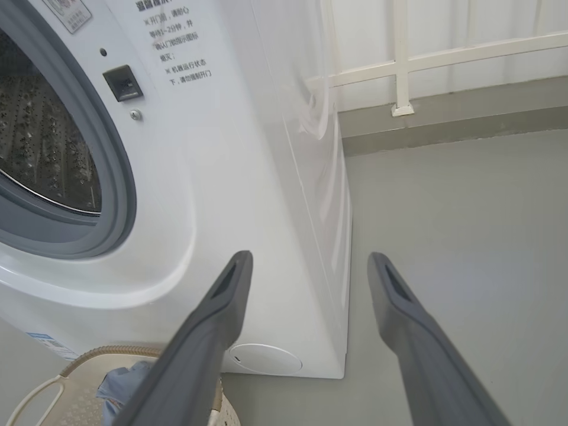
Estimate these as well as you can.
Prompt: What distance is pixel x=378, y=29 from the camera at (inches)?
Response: 31.8

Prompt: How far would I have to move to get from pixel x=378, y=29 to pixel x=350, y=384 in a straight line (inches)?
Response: 34.9

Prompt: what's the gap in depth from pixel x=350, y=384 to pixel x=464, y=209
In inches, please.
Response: 8.7

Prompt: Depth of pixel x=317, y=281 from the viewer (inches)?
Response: 11.8

